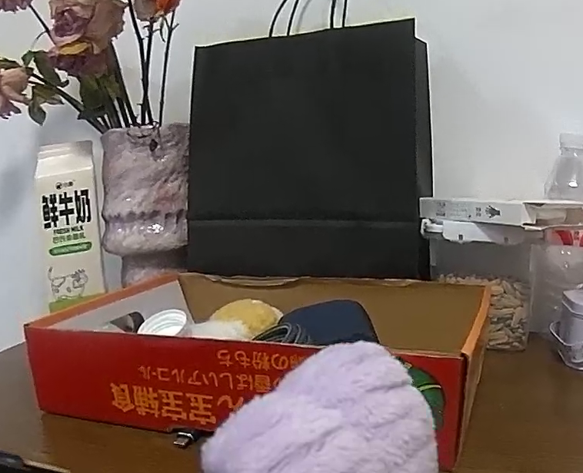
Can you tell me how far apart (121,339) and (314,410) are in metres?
0.28

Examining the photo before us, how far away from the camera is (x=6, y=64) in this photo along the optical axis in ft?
1.92

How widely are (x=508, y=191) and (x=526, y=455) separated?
370 millimetres

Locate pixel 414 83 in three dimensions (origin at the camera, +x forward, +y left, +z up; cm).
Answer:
(51.5, -11.0, 14.7)

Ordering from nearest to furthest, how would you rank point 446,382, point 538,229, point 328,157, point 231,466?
point 231,466, point 446,382, point 538,229, point 328,157

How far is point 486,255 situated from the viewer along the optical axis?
522 mm

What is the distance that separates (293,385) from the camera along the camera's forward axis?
12.2 centimetres

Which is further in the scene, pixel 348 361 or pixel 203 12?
pixel 203 12

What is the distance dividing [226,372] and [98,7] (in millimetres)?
424

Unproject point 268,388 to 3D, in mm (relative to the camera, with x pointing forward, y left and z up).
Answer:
(329, 14, -89)

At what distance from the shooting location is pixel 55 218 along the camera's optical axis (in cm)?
63.4

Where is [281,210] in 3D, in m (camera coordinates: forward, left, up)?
(0.588, 0.011, 0.027)

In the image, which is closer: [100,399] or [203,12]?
[100,399]

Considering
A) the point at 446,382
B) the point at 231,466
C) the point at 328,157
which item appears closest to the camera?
the point at 231,466

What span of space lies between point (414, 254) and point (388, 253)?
2.5cm

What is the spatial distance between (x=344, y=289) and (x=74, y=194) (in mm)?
337

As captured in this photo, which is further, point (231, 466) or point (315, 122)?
point (315, 122)

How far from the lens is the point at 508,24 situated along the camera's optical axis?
593 millimetres

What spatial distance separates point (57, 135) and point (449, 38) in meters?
0.58

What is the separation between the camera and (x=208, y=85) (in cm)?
61.5

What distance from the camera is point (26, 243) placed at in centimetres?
88.0

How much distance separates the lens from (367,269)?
0.55 metres

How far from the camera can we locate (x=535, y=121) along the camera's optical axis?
0.59 m
